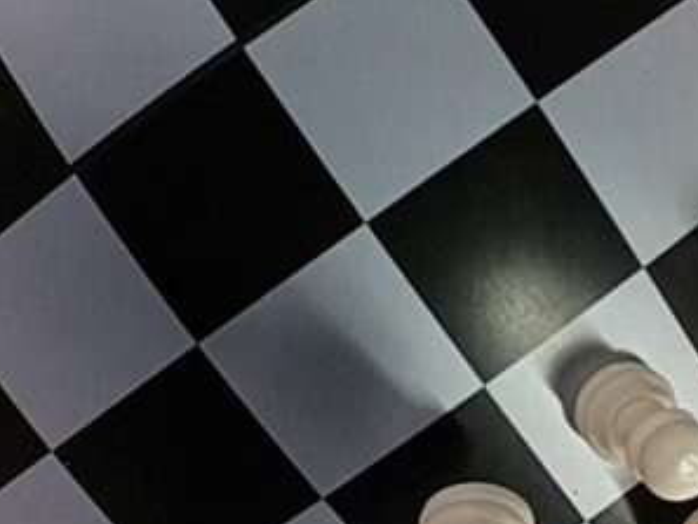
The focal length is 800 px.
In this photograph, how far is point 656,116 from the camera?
0.12m

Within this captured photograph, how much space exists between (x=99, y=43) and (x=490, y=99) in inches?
2.34

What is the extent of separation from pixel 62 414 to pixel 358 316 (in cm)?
5.0

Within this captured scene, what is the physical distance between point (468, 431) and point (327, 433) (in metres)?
0.02

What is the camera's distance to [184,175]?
0.384ft

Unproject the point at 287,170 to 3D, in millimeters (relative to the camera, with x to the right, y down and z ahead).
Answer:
(-9, -13, 117)

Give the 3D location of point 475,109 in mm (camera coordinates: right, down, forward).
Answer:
(19, -23, 117)

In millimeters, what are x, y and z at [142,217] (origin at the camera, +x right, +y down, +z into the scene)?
(-31, -6, 118)

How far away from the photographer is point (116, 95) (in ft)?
0.38

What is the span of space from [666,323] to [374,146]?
55mm

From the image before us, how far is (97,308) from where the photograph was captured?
0.12m

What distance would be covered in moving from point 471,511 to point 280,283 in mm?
43

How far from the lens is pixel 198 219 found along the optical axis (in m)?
0.12

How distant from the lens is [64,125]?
11.5 centimetres

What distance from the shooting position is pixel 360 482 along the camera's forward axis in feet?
0.41

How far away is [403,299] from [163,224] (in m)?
0.04

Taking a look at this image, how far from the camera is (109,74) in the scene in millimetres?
114

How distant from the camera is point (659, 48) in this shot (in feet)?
0.38
